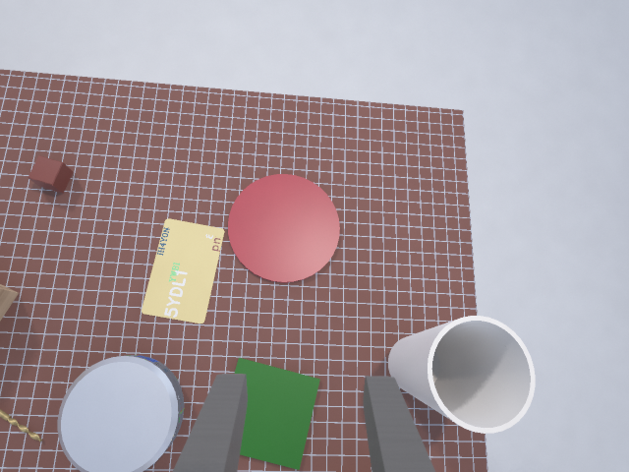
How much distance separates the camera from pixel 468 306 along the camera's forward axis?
0.392m

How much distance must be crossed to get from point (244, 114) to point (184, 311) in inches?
7.73

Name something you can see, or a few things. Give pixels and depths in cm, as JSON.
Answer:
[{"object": "card", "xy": [183, 271], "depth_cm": 36.5}, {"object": "cup", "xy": [467, 372], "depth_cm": 33.1}, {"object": "can", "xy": [120, 415], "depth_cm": 30.0}, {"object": "cube", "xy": [50, 174], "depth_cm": 35.0}, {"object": "coaster", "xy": [283, 228], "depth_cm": 38.4}, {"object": "tile", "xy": [276, 413], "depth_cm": 34.3}]

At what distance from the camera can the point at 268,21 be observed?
1.508 meters

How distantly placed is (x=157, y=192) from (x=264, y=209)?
3.91 inches

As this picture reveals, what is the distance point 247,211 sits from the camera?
0.383 m

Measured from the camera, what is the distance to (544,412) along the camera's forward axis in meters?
1.287

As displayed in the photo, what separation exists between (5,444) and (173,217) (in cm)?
21.7

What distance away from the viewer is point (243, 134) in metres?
0.406

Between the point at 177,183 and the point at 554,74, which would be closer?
the point at 177,183

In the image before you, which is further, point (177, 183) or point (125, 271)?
point (177, 183)

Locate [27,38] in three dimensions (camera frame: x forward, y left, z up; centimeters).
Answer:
(136.9, 96.0, 65.7)

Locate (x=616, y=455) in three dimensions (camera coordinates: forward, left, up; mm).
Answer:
(1283, -894, -652)

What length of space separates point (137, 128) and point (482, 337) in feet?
1.139

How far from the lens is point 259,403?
13.52 inches

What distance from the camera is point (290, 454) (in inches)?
13.27

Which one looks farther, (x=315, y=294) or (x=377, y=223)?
(x=377, y=223)

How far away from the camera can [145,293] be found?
1.169 ft
